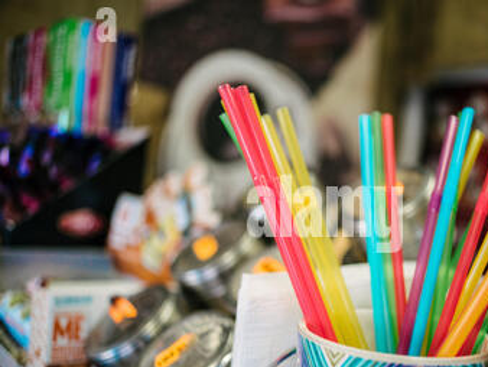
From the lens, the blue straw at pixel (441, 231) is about 36.9 cm away.
